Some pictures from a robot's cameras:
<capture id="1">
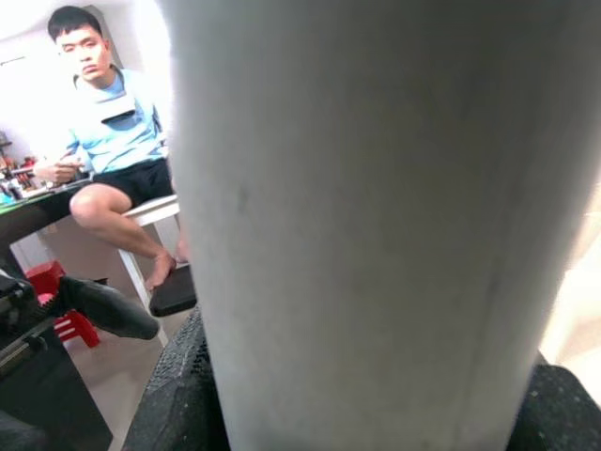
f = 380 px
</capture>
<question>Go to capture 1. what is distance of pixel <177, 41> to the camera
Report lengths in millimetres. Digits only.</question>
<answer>47</answer>
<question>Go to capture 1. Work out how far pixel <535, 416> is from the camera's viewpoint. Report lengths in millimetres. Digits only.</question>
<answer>62</answer>
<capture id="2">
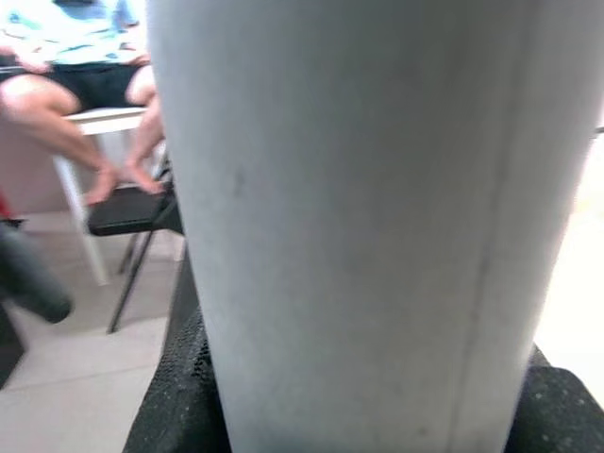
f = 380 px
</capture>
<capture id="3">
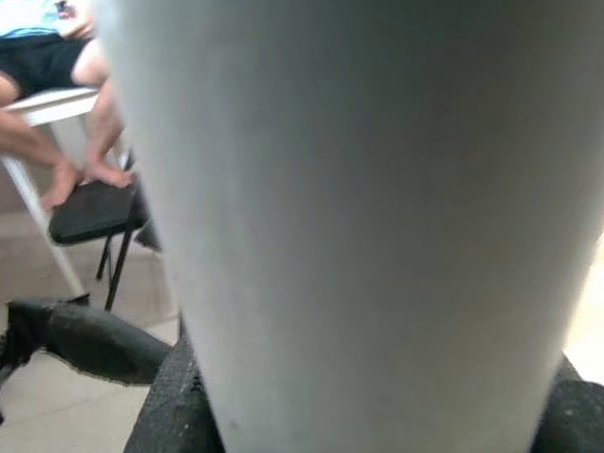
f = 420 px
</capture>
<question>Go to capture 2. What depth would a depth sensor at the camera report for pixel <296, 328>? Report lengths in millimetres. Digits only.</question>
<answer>53</answer>
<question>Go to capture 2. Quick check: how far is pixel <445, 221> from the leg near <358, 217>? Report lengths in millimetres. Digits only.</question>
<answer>10</answer>
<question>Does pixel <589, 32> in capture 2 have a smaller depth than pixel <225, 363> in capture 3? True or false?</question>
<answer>true</answer>
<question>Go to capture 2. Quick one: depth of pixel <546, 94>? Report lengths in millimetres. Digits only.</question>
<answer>43</answer>
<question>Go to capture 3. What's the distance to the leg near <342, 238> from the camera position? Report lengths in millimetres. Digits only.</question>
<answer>50</answer>
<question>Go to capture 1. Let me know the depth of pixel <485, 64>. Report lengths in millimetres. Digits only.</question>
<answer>42</answer>
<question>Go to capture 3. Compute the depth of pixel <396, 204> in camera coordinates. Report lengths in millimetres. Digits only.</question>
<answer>47</answer>
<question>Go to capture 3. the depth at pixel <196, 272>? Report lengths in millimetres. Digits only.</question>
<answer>59</answer>
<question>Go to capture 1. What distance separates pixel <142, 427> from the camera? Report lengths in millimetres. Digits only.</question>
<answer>58</answer>
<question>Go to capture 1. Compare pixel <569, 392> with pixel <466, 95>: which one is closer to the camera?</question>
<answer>pixel <466, 95></answer>
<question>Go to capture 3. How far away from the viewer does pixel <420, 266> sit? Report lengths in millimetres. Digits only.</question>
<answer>50</answer>
